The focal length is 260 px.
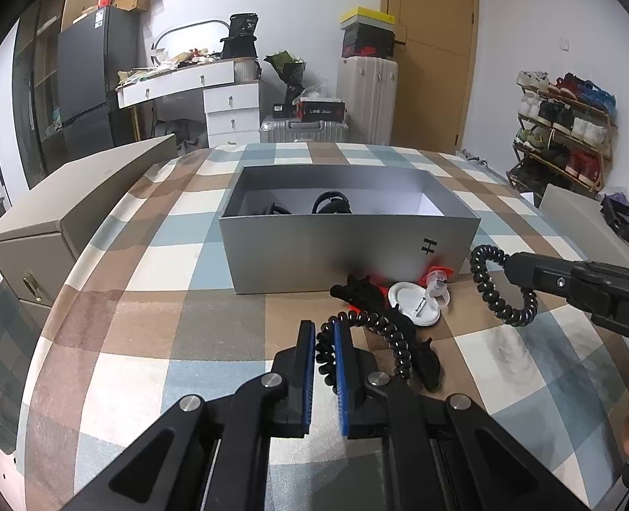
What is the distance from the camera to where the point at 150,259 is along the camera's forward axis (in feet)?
0.72

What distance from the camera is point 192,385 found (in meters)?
0.13

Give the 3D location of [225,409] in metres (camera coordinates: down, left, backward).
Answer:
(0.047, 0.028, -0.068)

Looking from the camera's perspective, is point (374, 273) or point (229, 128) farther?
point (229, 128)

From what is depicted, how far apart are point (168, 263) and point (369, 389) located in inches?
8.29

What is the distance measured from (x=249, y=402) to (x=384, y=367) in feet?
0.34

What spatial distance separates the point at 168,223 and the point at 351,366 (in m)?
0.27

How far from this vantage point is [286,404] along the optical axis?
0.235 ft

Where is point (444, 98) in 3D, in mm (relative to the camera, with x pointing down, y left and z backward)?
(-1378, -1109, -1781)

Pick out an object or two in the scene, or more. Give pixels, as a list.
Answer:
- black coil bracelet [368,339]

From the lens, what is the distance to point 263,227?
0.525 ft

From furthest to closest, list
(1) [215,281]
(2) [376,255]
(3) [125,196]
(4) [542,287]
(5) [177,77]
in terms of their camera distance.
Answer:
1. (5) [177,77]
2. (3) [125,196]
3. (1) [215,281]
4. (2) [376,255]
5. (4) [542,287]

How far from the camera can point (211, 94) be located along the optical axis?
1.28 meters

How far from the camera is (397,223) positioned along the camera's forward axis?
166mm

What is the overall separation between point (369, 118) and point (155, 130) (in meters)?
1.49

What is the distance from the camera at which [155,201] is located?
0.32 m

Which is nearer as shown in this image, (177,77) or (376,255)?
(376,255)

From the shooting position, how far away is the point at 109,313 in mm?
164
